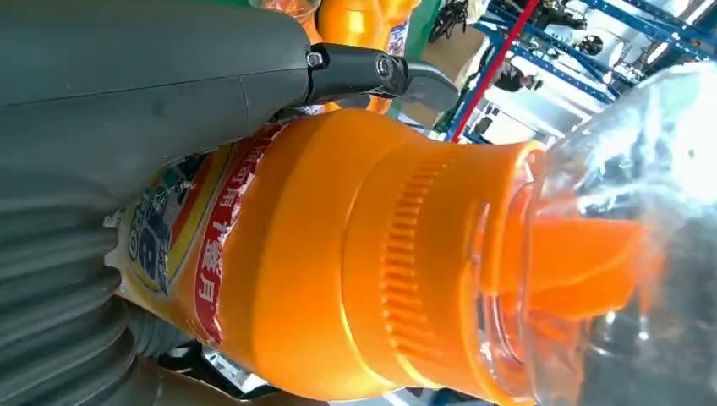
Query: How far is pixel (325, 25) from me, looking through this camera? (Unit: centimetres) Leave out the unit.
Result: 38.1
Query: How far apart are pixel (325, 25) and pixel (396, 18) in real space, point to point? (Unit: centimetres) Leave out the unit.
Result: 10.3
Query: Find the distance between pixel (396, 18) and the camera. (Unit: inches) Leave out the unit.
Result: 17.1
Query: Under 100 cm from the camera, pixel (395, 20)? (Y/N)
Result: Y
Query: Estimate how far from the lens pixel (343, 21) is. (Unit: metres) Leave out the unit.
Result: 0.375
